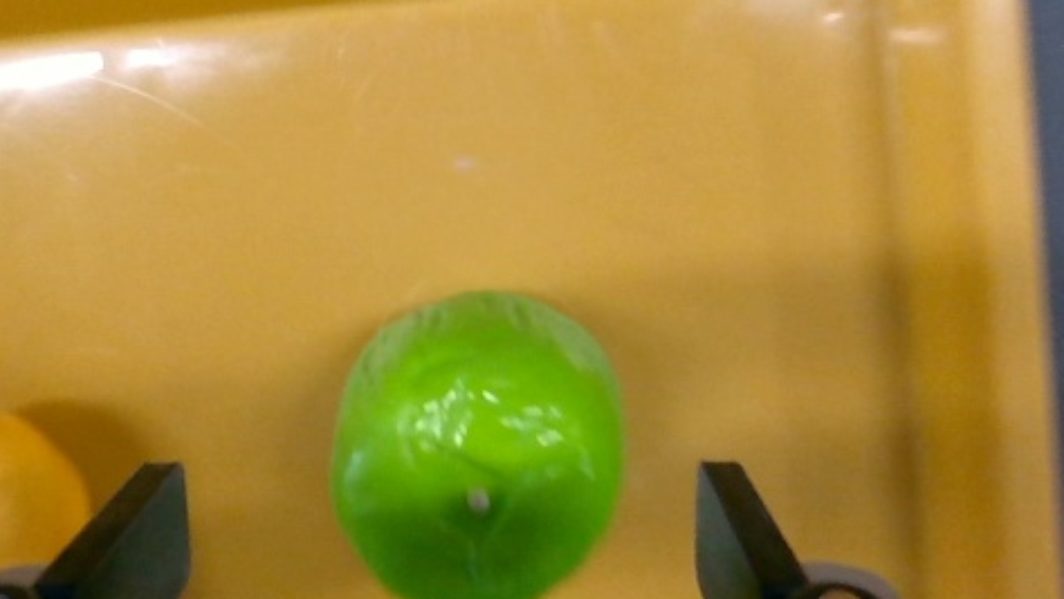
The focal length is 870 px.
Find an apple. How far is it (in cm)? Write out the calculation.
Pixel: (479, 452)
Opposite edges: (333, 454), (622, 454)
Size in the image = 622 - 333 = 289 px
Physical size ≈ 6.2 cm
Distance from the camera = focal length × physical size / size in the image = 870 × 6.2 / 289 = 18.7 cm
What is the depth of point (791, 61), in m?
0.246
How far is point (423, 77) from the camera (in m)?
0.244
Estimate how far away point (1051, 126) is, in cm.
25.1
